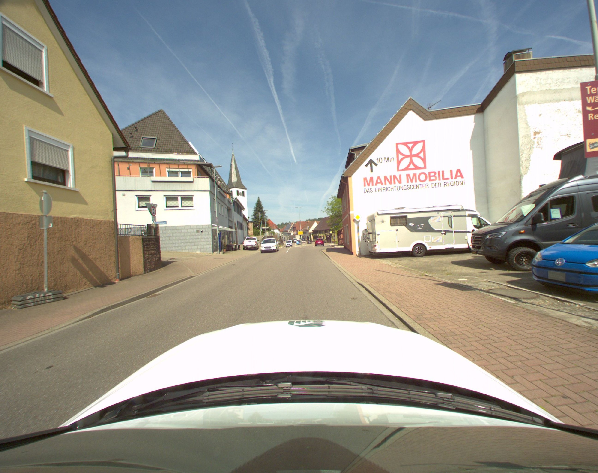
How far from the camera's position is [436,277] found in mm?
6599

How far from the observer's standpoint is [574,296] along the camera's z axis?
14.4ft

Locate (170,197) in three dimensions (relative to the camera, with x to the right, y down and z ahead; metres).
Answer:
(-11.83, -3.30, 19.96)

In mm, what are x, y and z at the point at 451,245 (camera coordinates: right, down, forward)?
(8576, 569, 12922)

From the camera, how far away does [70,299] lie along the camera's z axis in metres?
6.31

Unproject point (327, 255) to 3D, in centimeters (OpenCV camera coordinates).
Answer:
(193, 157, 1753)

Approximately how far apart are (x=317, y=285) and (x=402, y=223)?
7496 mm

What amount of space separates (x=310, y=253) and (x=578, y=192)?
1615cm

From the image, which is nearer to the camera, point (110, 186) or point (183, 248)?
point (110, 186)

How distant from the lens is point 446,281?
5.93 metres

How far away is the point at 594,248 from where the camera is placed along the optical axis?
440 cm

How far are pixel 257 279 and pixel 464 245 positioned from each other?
8.23m

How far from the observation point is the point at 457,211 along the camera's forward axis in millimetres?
12850

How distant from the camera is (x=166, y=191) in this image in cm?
1978

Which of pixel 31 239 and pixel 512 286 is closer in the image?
pixel 512 286

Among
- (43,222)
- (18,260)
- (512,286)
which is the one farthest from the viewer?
(43,222)

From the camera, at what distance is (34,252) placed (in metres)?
6.17

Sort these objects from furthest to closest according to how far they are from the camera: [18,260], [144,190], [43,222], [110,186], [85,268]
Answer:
1. [144,190]
2. [110,186]
3. [85,268]
4. [43,222]
5. [18,260]

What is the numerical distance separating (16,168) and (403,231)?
15313mm

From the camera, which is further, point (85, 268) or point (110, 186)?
point (110, 186)

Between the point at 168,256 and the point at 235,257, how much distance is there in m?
5.00

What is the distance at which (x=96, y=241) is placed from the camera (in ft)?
26.3

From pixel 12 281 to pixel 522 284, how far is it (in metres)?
12.8
